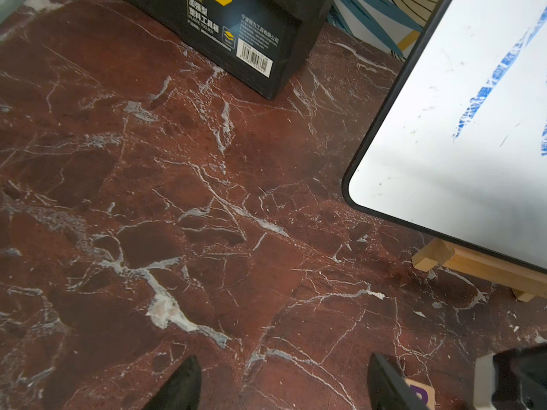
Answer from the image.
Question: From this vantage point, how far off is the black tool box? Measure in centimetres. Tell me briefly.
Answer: Somewhere near 25 cm.

